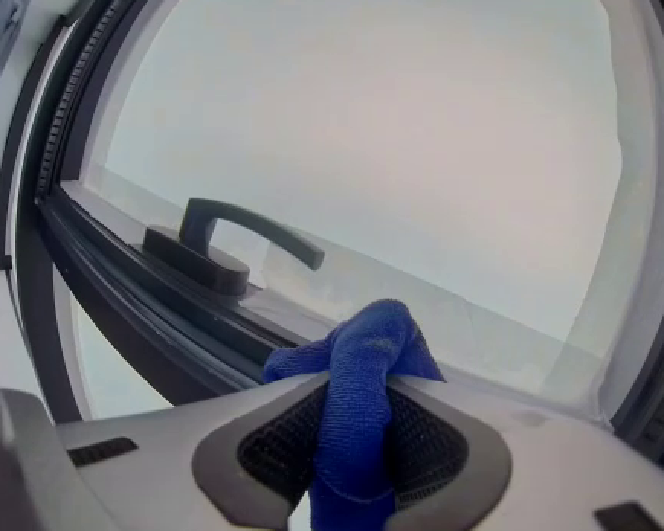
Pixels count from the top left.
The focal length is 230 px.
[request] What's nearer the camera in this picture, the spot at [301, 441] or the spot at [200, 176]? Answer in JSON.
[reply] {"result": "spot at [301, 441]"}
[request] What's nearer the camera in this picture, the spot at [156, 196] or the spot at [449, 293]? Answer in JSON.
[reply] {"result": "spot at [449, 293]"}
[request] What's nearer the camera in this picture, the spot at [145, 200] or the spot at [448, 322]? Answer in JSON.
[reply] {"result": "spot at [448, 322]"}
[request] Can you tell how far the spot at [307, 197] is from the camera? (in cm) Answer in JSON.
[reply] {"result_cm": 18.1}
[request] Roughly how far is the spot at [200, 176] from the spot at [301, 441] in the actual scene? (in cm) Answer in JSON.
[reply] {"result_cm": 24.0}
